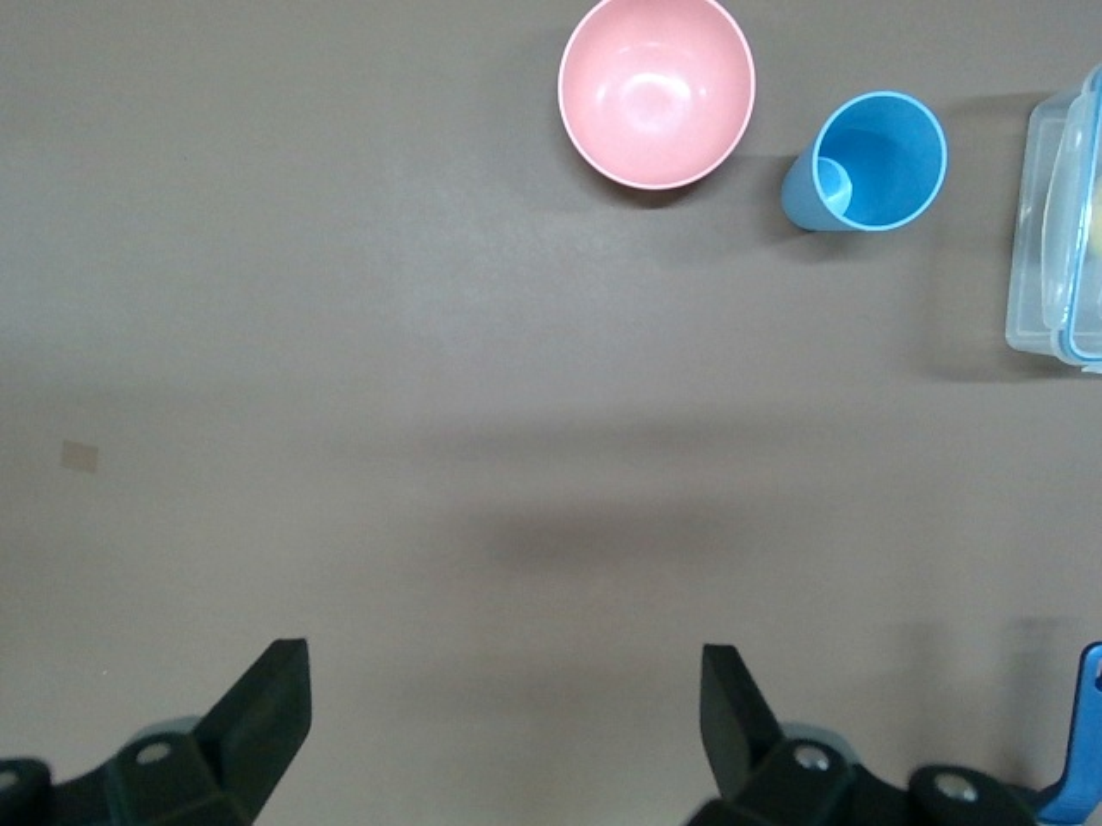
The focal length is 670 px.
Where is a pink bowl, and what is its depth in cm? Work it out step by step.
Location: (655, 90)
Endpoints: (558, 95), (753, 95)
Size in pixels = 753 - 558 = 195 px
True size ~ 13.6 cm
Distance = focal length * true size / size in pixels = 670 * 13.6 / 195 = 46.7 cm
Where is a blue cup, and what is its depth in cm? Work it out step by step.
Location: (870, 164)
Endpoints: (864, 95), (864, 231)
Size in pixels = 231 - 95 = 136 px
True size ~ 9.1 cm
Distance = focal length * true size / size in pixels = 670 * 9.1 / 136 = 44.8 cm
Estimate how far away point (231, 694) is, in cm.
12.4
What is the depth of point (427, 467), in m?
0.553
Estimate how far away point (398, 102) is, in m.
0.515
